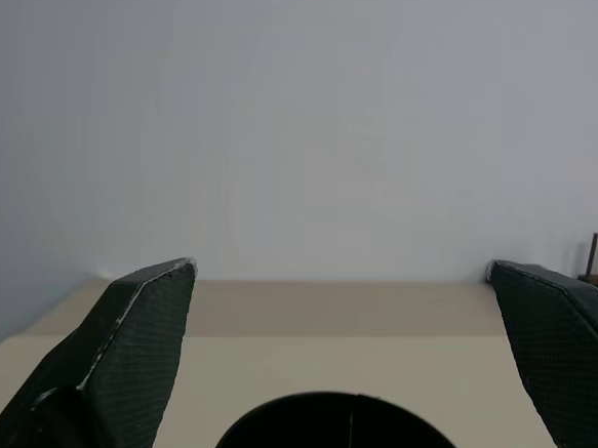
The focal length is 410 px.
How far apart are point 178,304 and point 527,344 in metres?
0.076

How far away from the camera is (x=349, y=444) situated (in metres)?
0.166

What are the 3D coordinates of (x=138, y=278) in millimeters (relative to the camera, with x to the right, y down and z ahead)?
(-31, 11, 80)

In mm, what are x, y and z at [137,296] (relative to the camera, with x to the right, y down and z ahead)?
(-29, 13, 72)

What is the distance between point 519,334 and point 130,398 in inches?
3.13

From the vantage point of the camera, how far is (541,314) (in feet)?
0.261

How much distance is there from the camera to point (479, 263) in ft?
2.248

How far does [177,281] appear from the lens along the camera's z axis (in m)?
0.092

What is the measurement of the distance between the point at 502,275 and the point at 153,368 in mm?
80

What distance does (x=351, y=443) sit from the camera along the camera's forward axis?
16.5 centimetres

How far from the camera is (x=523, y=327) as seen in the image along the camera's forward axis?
86mm

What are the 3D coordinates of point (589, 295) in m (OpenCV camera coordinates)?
(0.053, 0.013, 0.072)

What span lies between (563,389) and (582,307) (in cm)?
1.6

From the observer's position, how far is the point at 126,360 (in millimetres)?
66

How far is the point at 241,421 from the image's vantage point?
160 mm

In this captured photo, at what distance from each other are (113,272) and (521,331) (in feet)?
2.013

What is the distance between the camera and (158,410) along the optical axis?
0.253 feet
